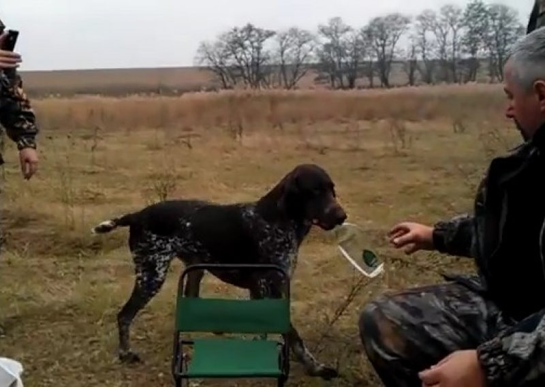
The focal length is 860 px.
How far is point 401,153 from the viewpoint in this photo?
407 centimetres

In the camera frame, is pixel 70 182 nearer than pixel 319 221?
No

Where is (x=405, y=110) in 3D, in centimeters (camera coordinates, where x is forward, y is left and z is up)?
(381, -59, 37)

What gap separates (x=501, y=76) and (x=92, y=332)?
6.35 ft

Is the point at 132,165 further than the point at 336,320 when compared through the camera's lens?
Yes

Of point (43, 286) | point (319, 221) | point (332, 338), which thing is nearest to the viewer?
point (319, 221)

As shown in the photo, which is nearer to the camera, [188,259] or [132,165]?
[188,259]

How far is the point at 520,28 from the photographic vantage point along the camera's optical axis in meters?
3.56

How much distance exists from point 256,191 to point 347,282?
1.91ft

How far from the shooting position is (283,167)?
3.97 m

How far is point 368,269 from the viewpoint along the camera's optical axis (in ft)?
10.00

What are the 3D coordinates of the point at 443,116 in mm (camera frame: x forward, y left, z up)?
(3770, -747, 339)

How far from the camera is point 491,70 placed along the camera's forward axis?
144 inches

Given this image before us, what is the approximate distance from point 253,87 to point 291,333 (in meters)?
1.21

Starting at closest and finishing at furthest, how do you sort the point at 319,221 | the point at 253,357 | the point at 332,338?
the point at 253,357 → the point at 319,221 → the point at 332,338

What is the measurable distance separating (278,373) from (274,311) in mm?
221

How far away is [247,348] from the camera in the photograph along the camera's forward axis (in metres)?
2.39

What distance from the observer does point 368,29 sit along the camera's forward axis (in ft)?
12.0

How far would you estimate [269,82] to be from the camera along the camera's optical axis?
3.64m

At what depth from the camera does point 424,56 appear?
362cm

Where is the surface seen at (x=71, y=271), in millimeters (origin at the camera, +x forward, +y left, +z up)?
(4023, 938, -365)

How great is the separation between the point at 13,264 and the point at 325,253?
1.48 m

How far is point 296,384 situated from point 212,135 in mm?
1457
